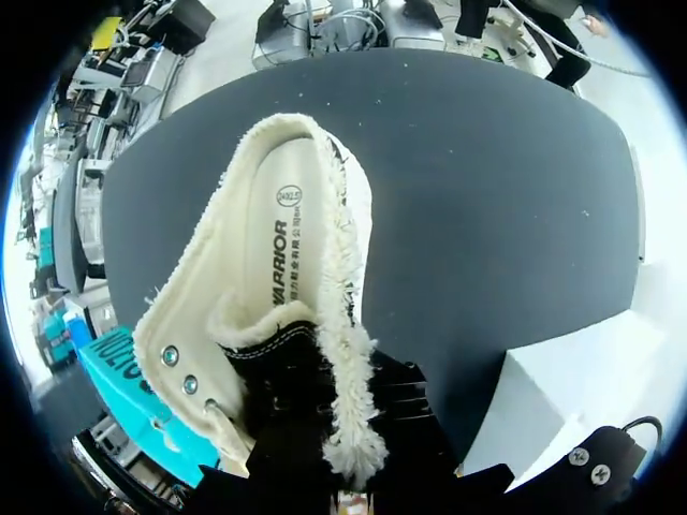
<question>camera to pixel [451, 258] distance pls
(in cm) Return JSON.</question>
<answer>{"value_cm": 21.2}</answer>
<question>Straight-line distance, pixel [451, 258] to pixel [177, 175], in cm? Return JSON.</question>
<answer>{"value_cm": 36.3}</answer>
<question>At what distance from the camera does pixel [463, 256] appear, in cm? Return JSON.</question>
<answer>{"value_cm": 21.1}</answer>
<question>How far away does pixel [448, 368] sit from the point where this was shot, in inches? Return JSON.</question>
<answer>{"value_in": 9.3}</answer>
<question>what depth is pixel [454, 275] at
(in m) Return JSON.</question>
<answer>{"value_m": 0.215}</answer>
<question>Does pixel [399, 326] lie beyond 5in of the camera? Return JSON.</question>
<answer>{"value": true}</answer>
